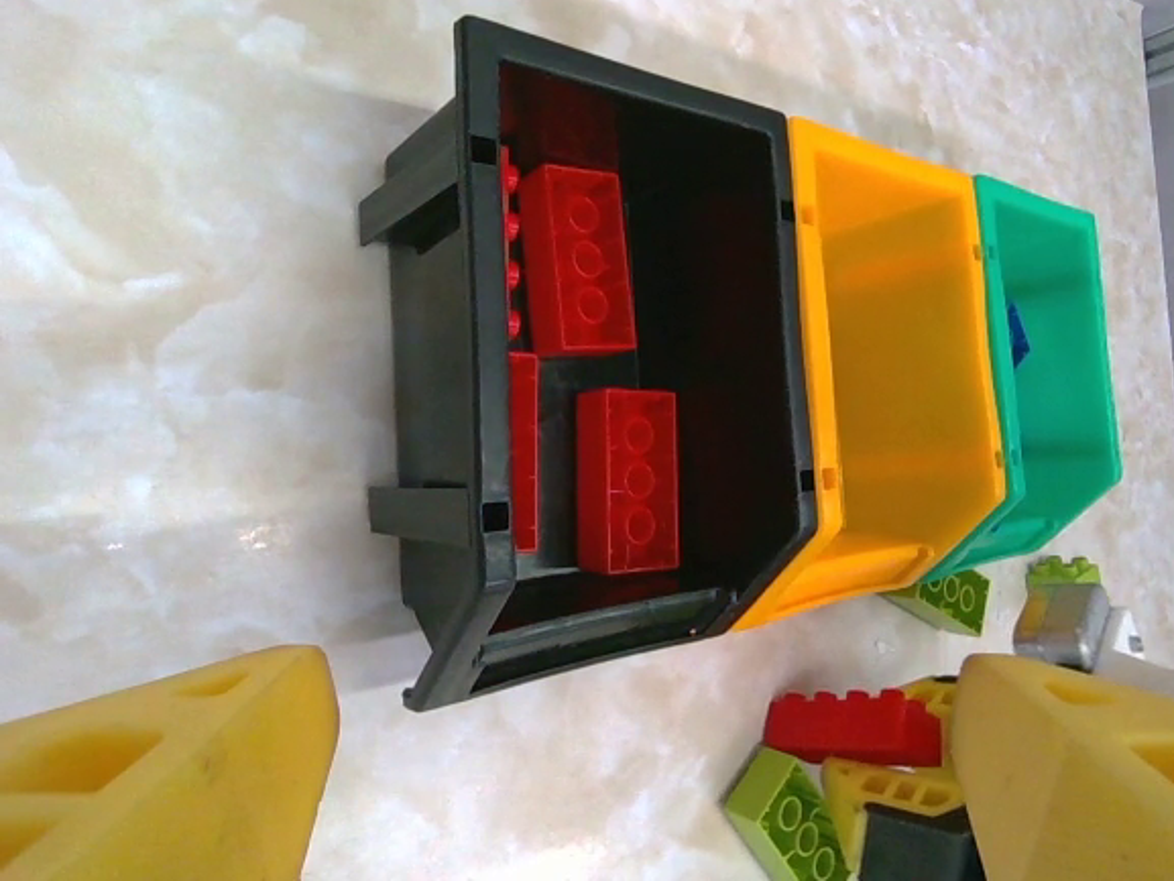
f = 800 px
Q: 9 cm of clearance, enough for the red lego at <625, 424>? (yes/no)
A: Yes
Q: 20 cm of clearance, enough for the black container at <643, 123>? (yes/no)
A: Yes
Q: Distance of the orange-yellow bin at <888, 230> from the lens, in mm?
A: About 357 mm
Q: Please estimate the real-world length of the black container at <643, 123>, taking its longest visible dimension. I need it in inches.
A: About 7.1 in
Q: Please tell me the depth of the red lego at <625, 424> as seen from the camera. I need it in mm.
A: About 281 mm
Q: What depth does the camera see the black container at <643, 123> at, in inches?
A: About 9.7 in
